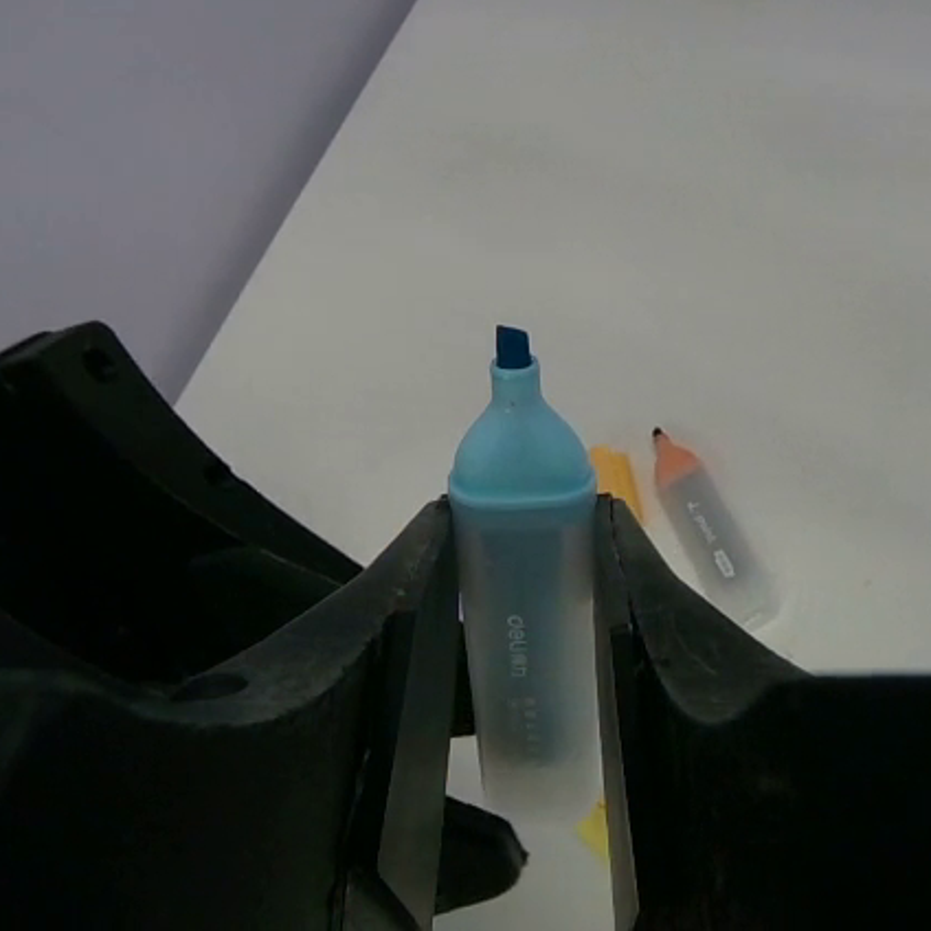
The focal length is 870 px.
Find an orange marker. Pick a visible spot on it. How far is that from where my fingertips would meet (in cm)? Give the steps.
Where the fingertips would meet: pixel (529, 522), depth: about 14.9 cm
Orange marker: pixel (738, 585), depth: about 36.3 cm
Forward = object depth - fingertip depth = 36.3 - 14.9 = 21.4 cm
Right of the fingertips: about 8.0 cm
Down from the fingertips: about 5.4 cm
Straight-line distance = sqrt(forward^2 + right^2 + down^2) = sqrt(21.4^2 + 8.0^2 + 5.4^2) = 23.5 cm
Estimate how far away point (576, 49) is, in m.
0.54
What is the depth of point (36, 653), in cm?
12.7
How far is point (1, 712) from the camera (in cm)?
3.4
